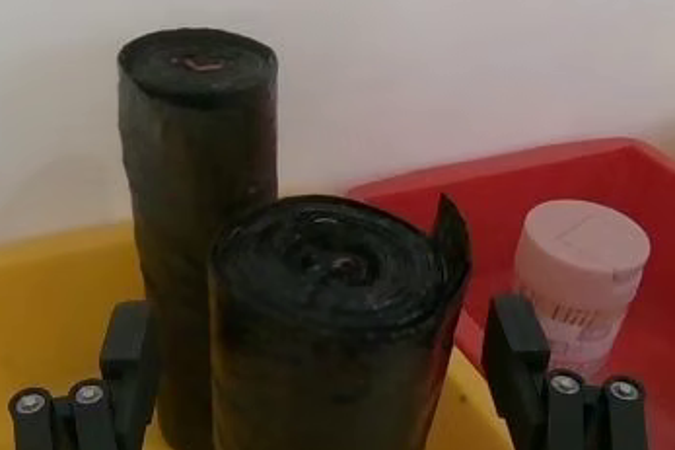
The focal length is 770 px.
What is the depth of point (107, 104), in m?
0.294
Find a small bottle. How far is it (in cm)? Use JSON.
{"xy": [584, 254], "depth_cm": 30.9}
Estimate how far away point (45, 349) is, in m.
0.325
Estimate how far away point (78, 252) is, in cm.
30.9
